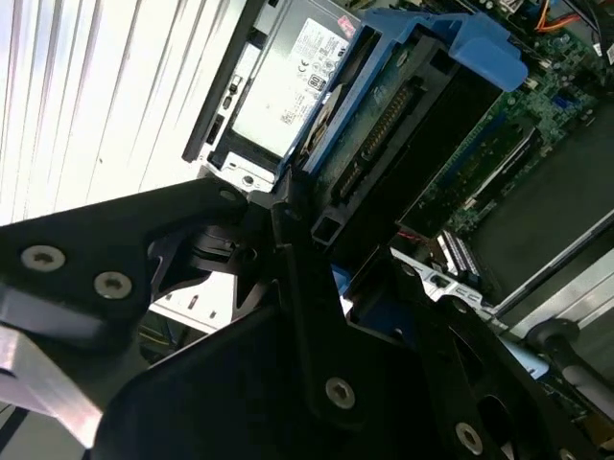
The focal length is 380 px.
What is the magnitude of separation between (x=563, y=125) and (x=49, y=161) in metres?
0.648

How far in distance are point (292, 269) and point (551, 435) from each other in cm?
6.8

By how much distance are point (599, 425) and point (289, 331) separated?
2536 mm

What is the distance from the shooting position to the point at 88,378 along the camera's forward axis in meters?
0.064

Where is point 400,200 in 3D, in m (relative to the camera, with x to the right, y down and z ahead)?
(0.032, -0.009, 0.127)

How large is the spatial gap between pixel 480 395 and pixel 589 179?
35.9 cm

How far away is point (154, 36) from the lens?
41.9 centimetres

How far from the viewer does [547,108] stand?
1.375 feet

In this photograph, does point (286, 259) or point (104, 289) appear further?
point (286, 259)

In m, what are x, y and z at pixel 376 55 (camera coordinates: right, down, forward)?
(0.027, -0.065, 0.143)

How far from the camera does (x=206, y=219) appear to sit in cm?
10.1

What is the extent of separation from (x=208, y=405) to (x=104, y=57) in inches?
19.14

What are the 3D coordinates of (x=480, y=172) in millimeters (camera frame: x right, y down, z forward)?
(189, -60, 409)

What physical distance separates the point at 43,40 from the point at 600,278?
0.808 m

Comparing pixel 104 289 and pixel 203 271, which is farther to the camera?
pixel 203 271

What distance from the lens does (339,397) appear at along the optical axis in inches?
2.63

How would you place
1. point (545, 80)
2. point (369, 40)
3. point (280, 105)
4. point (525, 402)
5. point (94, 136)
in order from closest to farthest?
point (525, 402) < point (369, 40) < point (280, 105) < point (545, 80) < point (94, 136)

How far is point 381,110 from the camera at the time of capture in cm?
12.2

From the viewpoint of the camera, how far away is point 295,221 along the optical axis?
117mm

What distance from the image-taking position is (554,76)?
0.400 meters

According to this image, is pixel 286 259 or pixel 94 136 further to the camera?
pixel 94 136

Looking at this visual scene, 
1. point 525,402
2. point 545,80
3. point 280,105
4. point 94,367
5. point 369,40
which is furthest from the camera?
point 545,80

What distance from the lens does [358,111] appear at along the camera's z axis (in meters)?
0.145
